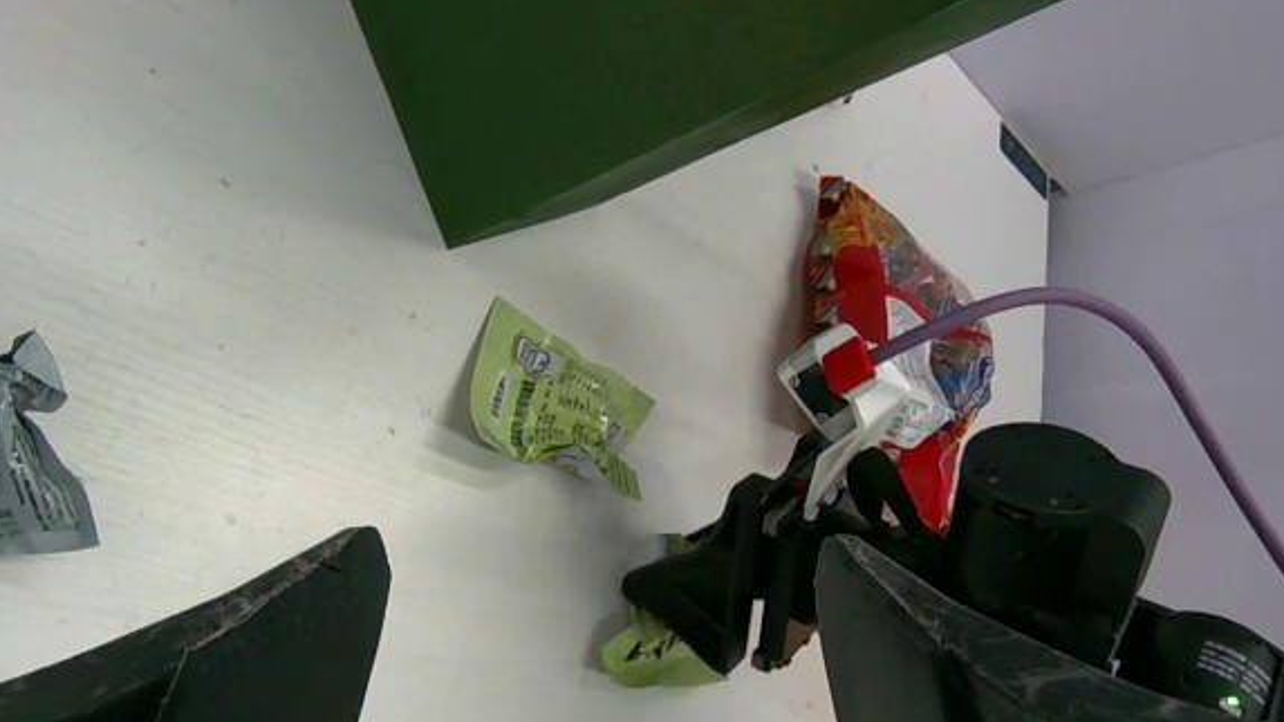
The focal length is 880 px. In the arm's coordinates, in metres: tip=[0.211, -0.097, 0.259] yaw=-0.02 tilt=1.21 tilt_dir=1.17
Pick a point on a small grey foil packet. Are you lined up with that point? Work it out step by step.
Small grey foil packet: at (5, 498)
Spot straight below the gripper: (152, 573)
Error right in the image ≈ -0.052 m
Error up in the image ≈ 0.022 m
Image right, in the arm's axes = (cos(yaw), sin(yaw)) = (cos(-0.02), sin(-0.02)) = (1.000, -0.020)
Image up, in the arm's axes = (-sin(yaw), cos(yaw)) = (0.020, 1.000)
Move = error right × image right + error up × image up = -0.052 × (1.000, -0.020) + 0.022 × (0.020, 1.000) = (-0.052, 0.023) m
New position = tip + move = (0.211, -0.097) + (-0.052, 0.023) = (0.159, -0.074) m
Length of the move = √((-0.052)² + 0.023²) = 0.057 m
Lined up (within 0.02 m)? 0.057 ≥ 0.02, so no
